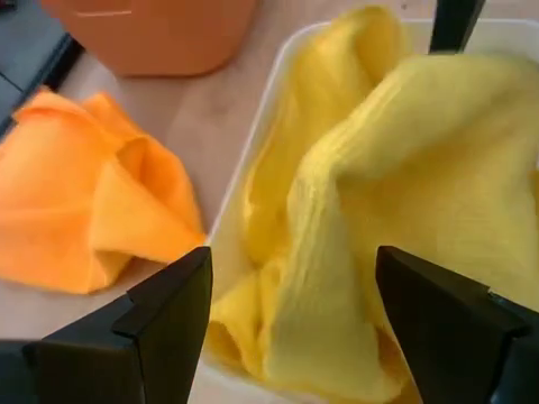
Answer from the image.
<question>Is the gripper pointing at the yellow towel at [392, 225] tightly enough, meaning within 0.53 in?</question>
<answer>no</answer>
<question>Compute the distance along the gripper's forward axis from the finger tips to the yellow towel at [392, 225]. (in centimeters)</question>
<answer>approx. 0.7 cm</answer>
